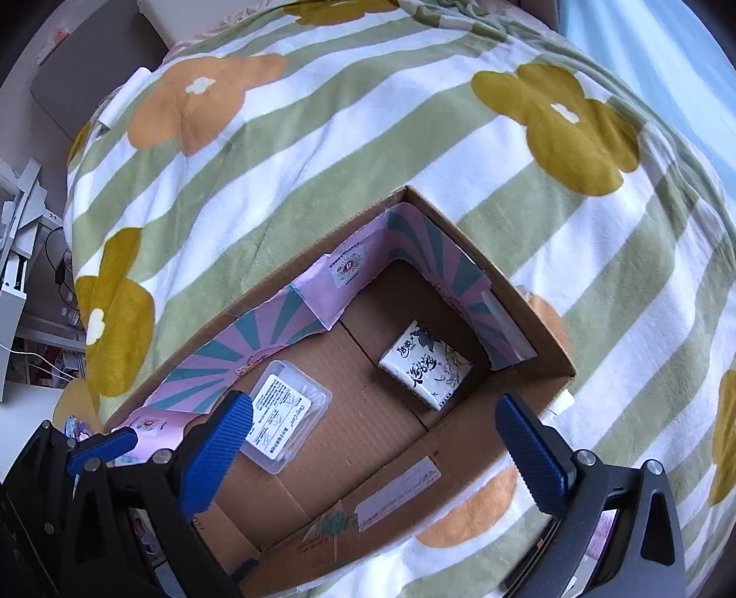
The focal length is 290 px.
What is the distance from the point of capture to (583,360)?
0.730 feet

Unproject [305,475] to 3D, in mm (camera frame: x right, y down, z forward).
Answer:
(-57, 159, 223)

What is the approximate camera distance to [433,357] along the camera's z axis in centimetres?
22.3

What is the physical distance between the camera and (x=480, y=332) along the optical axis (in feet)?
0.734

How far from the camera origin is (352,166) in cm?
29.1

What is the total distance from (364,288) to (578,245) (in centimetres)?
22.9

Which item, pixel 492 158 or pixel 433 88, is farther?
pixel 433 88

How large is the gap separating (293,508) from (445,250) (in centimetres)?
26.0

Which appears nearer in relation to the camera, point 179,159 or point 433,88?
point 433,88

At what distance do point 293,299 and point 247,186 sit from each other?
0.193m

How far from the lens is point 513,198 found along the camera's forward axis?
0.255 m

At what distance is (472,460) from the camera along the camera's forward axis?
144 mm

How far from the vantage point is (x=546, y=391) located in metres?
0.148

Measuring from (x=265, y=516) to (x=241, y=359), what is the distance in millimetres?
160

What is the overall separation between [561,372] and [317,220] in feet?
0.825

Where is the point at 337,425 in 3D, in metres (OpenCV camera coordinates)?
(-0.027, 0.111, 0.236)

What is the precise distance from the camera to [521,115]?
26.6cm

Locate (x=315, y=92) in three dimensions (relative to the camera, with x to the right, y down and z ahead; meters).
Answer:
(-0.075, -0.293, 0.326)

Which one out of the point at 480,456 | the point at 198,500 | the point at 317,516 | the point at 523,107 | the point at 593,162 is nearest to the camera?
the point at 198,500

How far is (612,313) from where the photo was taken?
0.221 meters

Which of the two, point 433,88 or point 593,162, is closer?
point 593,162

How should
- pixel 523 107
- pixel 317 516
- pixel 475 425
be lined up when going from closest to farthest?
pixel 475 425 < pixel 317 516 < pixel 523 107

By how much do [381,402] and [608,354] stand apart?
0.792 ft
